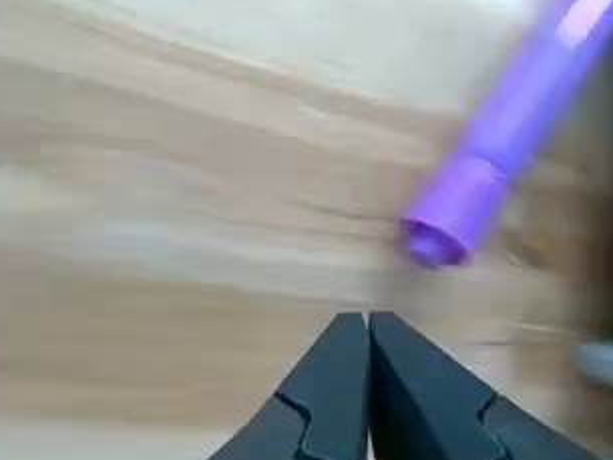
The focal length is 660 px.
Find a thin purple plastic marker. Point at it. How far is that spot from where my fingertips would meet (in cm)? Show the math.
Where the fingertips would meet: pixel (372, 337), depth ≈ 10.9 cm
Thin purple plastic marker: pixel (451, 215), depth ≈ 15.8 cm
Forward = object depth - fingertip depth = 15.8 - 10.9 = 4.9 cm
Right of the fingertips ≈ 2.4 cm
Down from the fingertips ≈ -2.1 cm
Total distance = √(forward² + right² + down²) = √(4.9² + 2.4² + (-2.1)²) = 5.8 cm
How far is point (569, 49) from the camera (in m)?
0.177
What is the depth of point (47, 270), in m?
0.127
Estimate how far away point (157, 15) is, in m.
0.139
